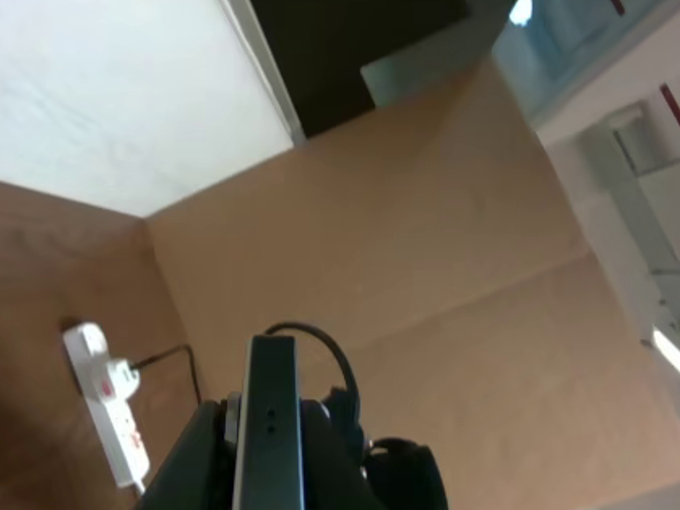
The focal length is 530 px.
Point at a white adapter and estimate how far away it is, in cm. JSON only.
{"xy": [107, 379], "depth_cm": 64.1}
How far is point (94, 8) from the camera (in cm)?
43.9
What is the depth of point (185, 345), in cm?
105.7
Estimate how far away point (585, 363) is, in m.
0.910
